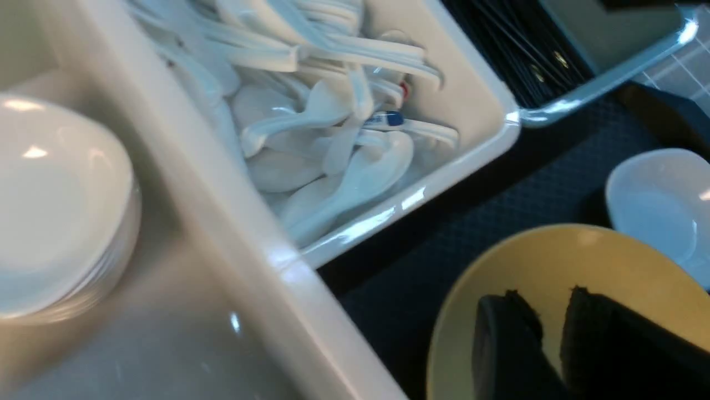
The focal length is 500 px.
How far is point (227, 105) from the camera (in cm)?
36.8
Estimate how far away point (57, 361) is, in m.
0.342
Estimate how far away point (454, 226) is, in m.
0.432
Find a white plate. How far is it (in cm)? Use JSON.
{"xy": [65, 163], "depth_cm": 31.4}
